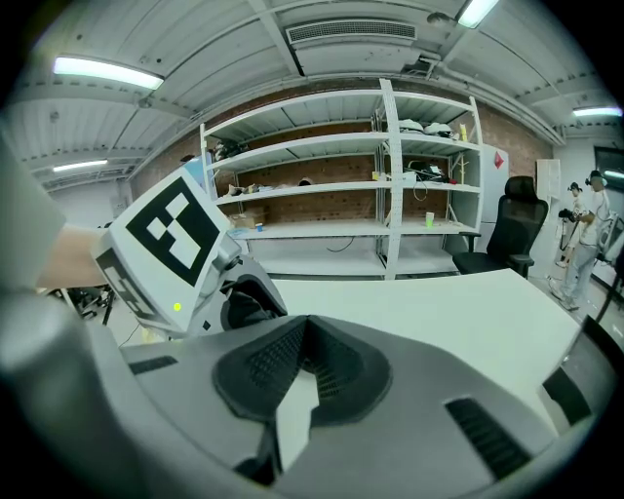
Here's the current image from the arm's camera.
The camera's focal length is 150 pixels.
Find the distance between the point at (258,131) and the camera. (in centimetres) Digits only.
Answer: 150
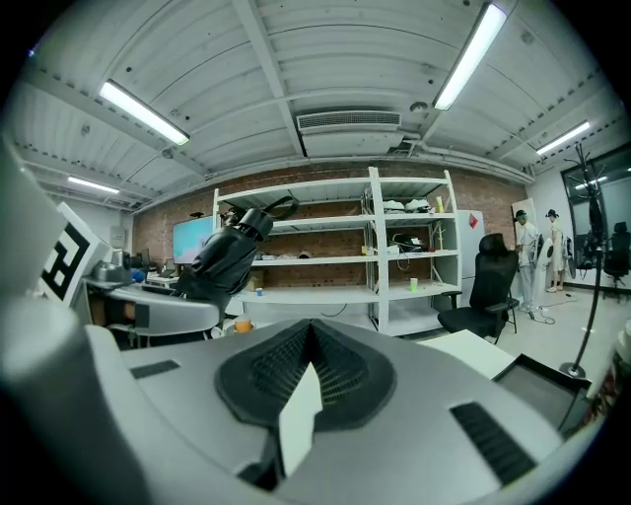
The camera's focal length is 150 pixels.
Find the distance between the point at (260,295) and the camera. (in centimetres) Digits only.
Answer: 163
